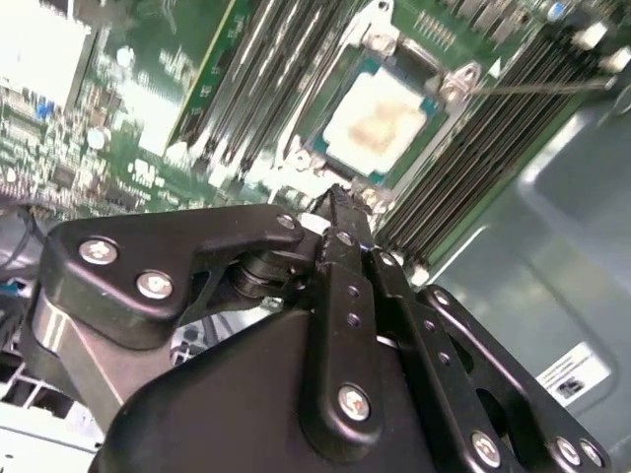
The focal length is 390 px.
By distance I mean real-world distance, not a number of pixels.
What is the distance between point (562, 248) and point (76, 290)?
0.20m

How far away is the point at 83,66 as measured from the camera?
0.606 feet

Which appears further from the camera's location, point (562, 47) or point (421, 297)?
point (562, 47)

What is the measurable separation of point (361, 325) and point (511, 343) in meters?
0.14

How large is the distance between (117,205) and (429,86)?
0.18 meters

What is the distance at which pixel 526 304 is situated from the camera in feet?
0.61

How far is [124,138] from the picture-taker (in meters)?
0.21

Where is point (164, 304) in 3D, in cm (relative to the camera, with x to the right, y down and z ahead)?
(-2.5, 1.2, 6.6)

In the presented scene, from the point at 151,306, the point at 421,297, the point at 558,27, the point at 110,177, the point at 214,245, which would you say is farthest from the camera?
the point at 110,177

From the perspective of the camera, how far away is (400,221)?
0.778ft

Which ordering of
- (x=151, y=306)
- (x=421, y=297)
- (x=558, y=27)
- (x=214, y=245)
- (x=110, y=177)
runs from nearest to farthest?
(x=151, y=306) → (x=214, y=245) → (x=421, y=297) → (x=558, y=27) → (x=110, y=177)

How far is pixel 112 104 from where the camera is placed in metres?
0.20

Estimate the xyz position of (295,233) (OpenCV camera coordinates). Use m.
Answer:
(-0.006, -0.001, 0.119)

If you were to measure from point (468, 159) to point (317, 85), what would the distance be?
94 mm

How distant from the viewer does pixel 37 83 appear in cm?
18.4

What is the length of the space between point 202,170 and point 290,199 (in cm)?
5.3

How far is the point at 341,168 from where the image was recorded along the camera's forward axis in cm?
21.5

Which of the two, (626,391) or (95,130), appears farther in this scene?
(95,130)

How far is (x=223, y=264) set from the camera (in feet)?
0.33

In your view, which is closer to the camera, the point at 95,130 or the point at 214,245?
the point at 214,245

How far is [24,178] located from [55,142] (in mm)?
32

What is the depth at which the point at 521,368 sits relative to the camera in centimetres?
10.3

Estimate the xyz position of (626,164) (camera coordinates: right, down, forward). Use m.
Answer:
(0.143, -0.032, 0.176)
